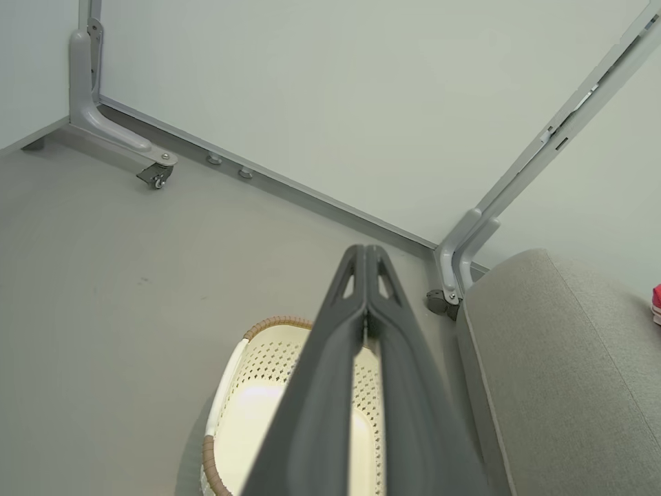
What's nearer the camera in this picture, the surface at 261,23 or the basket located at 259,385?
The basket located at 259,385 is closer.
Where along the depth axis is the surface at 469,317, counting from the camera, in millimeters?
The depth is 723 mm.
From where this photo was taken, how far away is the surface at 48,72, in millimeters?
Looks like 571 mm.
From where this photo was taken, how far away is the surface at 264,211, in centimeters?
I'd estimate 86.6 cm.
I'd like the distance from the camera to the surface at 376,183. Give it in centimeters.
85.9 cm, roughly.
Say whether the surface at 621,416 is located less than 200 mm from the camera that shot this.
No
